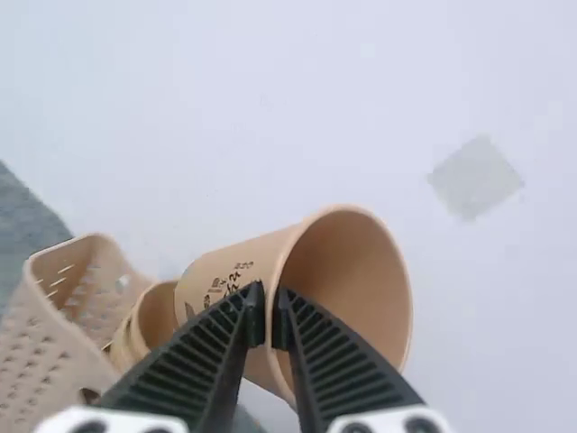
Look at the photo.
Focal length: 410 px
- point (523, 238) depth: 0.388 meters
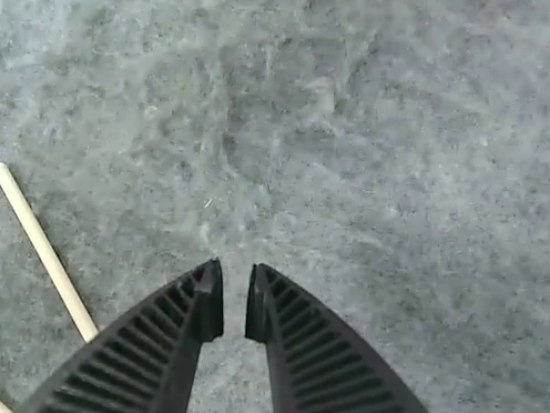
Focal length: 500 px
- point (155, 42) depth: 0.210 meters
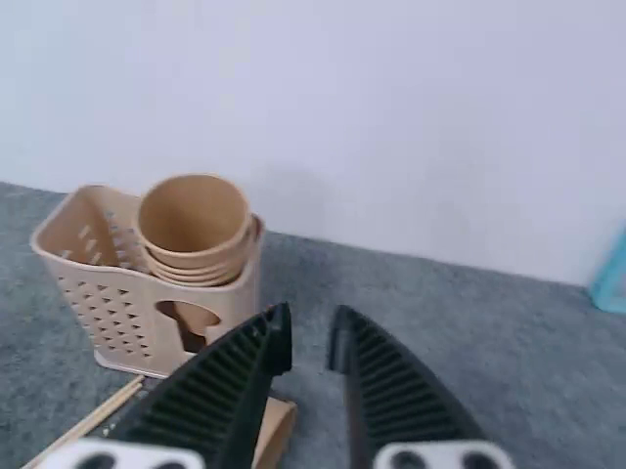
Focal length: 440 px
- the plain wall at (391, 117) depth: 0.413 meters
